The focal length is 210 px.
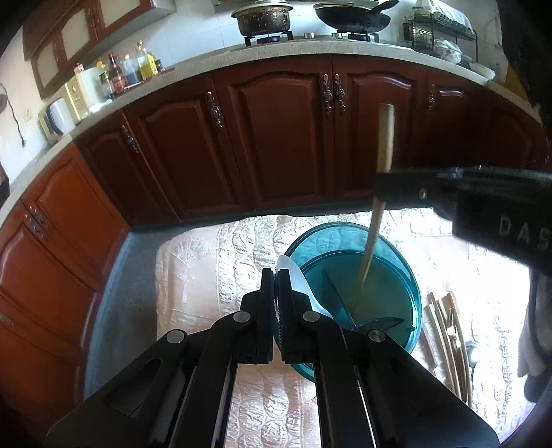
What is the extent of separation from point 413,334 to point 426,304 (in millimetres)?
145

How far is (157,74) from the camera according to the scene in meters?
0.757

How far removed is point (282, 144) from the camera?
2.528ft

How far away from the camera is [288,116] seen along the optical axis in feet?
2.242

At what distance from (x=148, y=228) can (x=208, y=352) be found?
1298mm

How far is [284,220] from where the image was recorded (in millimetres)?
290

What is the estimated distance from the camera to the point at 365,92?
592 millimetres

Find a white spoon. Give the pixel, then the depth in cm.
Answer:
[300, 283], 10.8 cm

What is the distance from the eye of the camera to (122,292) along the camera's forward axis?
2.958 feet

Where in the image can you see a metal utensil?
(451, 331)

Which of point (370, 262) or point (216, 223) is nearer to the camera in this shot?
point (370, 262)

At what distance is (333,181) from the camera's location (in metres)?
0.897

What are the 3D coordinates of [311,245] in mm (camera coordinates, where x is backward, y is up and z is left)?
(-164, -15, -30)

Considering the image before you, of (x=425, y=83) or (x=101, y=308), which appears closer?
(x=425, y=83)

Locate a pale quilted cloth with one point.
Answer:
(207, 269)

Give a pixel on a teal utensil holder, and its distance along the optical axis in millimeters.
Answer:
(358, 283), 166 millimeters

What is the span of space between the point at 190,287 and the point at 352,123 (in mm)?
749

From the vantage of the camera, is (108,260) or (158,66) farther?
(108,260)

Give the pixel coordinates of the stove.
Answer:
(268,39)

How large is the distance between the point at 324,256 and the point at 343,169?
767 millimetres

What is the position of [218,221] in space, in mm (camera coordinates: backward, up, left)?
(-1091, 23, 283)

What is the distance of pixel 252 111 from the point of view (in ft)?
2.189
